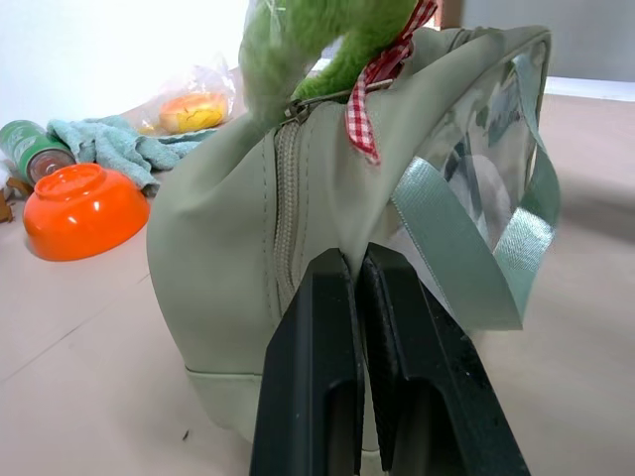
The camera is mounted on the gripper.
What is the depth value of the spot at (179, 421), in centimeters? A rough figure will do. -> 21
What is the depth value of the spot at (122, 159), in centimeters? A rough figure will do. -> 43
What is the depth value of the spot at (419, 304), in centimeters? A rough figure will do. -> 7
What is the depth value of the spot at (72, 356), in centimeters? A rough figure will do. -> 25
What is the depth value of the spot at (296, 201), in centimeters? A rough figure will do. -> 11
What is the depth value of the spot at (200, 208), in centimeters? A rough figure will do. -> 12
